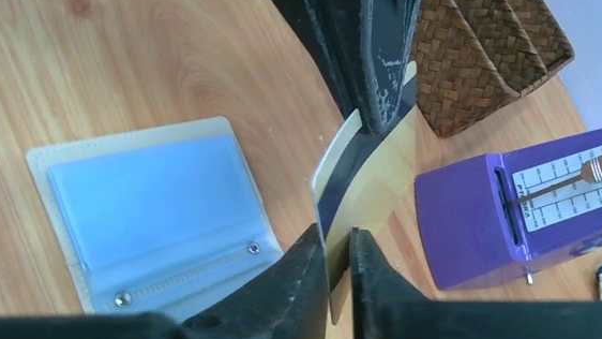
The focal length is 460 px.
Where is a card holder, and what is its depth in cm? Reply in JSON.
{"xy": [159, 219], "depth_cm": 22.9}
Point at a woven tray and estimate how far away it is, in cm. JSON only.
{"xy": [499, 20], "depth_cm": 43.2}
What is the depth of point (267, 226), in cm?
26.9
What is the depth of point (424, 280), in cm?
33.9
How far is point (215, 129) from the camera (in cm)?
26.9
